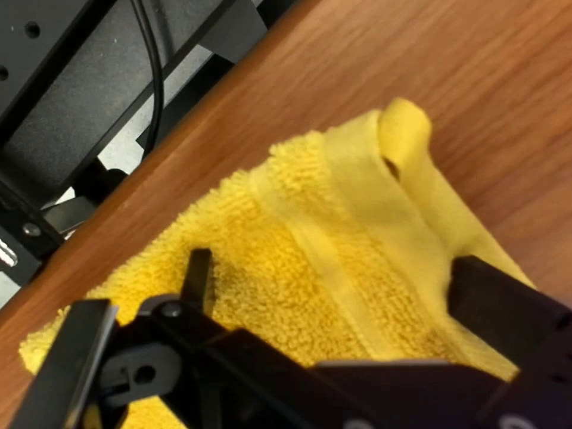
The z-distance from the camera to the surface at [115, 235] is 16.5 centimetres.
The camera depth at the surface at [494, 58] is 14.7 centimetres.
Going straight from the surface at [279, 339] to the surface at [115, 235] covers 7.4 centimetres.
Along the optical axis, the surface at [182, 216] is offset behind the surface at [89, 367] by 6.5 centimetres.
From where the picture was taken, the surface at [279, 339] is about 16.0 centimetres away.
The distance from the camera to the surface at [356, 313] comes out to 15.6 centimetres.
